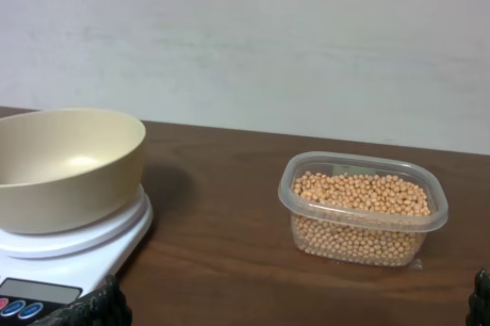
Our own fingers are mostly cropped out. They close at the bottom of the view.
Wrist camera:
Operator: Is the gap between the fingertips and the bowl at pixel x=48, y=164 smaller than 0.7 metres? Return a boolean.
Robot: true
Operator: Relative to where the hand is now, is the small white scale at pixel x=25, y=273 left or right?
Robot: Left for the small white scale at pixel x=25, y=273.
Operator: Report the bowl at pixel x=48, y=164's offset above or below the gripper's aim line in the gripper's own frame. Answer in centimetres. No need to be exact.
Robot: The TCP, moving up or down in the end effector's frame to center on the bowl at pixel x=48, y=164, needs to go 6 centimetres down.
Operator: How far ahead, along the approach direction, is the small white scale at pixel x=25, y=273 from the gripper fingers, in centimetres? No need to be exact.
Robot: Around 16 centimetres to go.
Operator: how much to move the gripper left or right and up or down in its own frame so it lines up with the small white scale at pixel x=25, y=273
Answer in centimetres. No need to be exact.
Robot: Go 23 centimetres to the left and 11 centimetres down.
